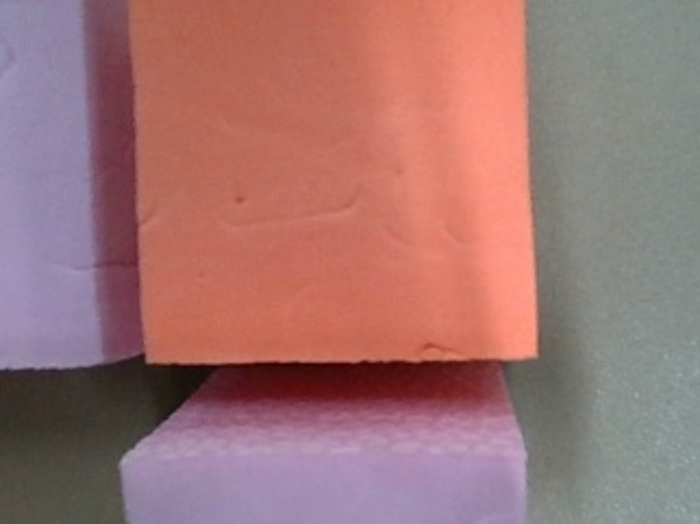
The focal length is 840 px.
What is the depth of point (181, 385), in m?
0.187
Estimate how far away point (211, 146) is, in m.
0.124
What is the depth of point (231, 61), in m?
0.123
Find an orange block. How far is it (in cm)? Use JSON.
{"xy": [329, 96], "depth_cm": 12.2}
